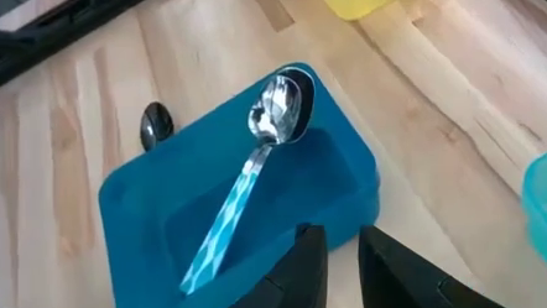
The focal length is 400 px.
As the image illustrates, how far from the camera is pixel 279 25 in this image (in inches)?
17.31

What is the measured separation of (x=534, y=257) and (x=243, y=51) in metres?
0.33

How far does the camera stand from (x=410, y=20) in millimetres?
373

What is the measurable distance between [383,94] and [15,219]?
391 millimetres

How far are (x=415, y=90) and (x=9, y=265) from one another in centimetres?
41.2

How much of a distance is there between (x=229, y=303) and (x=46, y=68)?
462 mm

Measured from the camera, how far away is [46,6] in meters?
0.66

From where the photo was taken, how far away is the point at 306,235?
97 mm

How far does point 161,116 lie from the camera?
402 millimetres

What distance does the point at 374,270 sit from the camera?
3.37 inches

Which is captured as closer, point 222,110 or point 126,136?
point 222,110

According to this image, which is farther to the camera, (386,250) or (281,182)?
(281,182)

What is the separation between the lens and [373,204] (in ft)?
0.83

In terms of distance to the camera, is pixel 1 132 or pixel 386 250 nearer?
pixel 386 250

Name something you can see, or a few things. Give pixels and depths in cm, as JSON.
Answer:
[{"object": "light blue patterned handle", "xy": [243, 193], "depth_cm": 29.5}]

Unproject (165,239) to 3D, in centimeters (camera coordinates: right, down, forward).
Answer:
(-8.9, 7.2, 34.3)

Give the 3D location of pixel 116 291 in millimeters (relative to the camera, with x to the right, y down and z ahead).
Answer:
(-98, 87, 258)

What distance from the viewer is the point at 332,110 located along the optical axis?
0.908 ft
